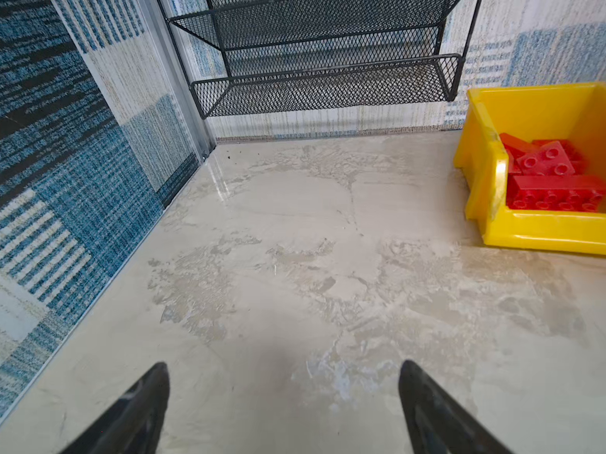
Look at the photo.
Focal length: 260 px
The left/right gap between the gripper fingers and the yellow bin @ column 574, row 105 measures 308 mm right.
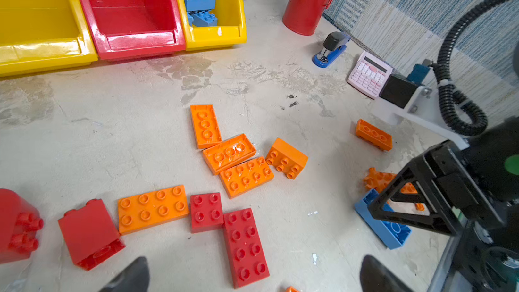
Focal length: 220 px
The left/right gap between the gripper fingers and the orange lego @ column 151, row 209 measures 101 mm left.
